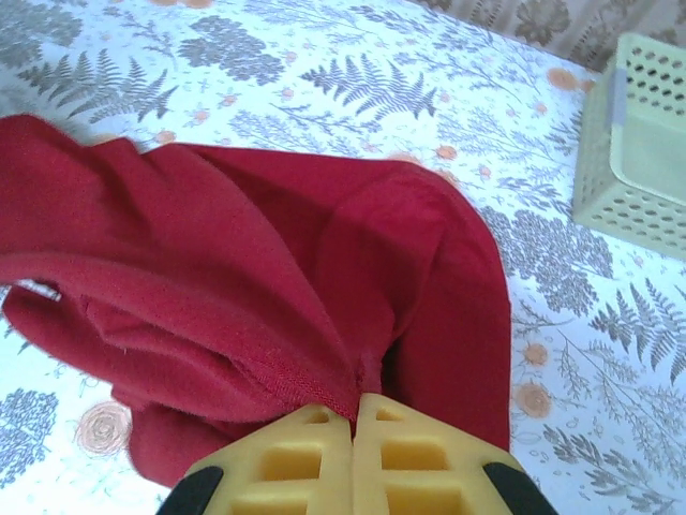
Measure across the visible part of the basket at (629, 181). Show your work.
Actual size ≈ 21.9 cm
Opposite edges: (629, 33), (629, 240)
Size in pixels = 240 − 33 = 207 px
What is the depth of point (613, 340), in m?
0.372
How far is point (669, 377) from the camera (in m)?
0.362
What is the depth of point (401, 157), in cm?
43.3
